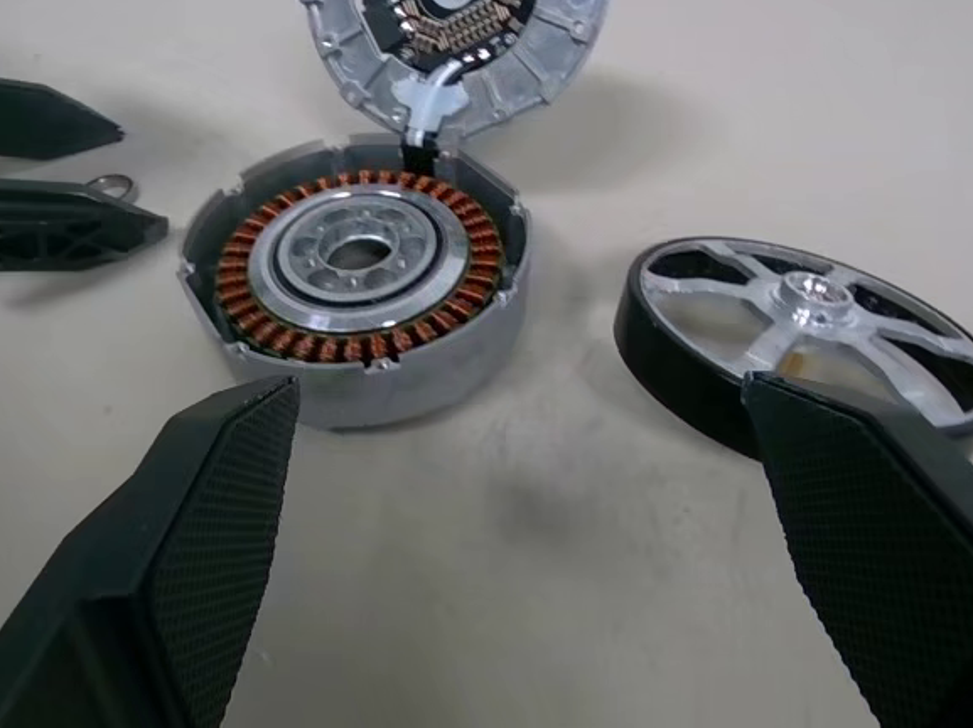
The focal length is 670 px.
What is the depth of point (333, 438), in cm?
16.7
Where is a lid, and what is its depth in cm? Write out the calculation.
Pixel: (454, 24)
Edge pixels: (312, 32), (599, 32)
Size in pixels = 599 - 312 = 287 px
Physical size ≈ 8.5 cm
Depth = focal length · physical size / size in pixels = 670 · 8.5 / 287 = 19.8 cm
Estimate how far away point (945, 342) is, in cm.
14.9
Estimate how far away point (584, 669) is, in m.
0.128
